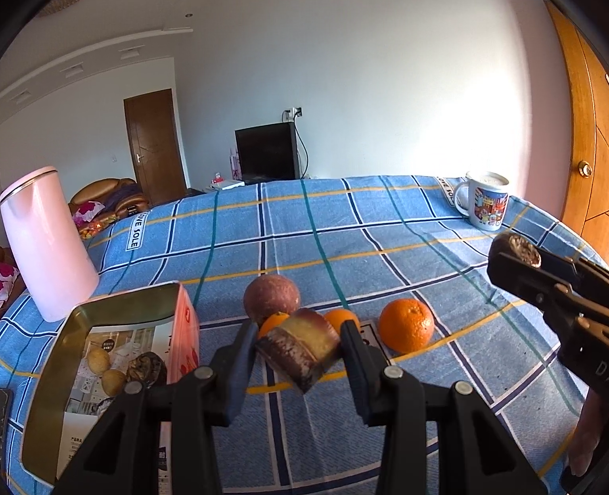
the printed mug @ (x=486, y=200) camera depth (mm):
339
more distant: the table @ (x=345, y=240) or the pink tin box @ (x=107, y=375):
table
the purple passion fruit @ (x=272, y=297) camera depth (mm):
185
more distant of the surface at (x=297, y=143) / the surface at (x=392, y=221):
surface at (x=297, y=143)
real distance the pink tin box @ (x=107, y=375) to the table @ (x=345, y=240) (mm):
329
distance between the printed mug @ (x=486, y=200) and the surface at (x=297, y=143) (mm):
1544
depth to the surface at (x=248, y=143) (mm):
1862
the surface at (x=136, y=386) distance to camera (mm):
58
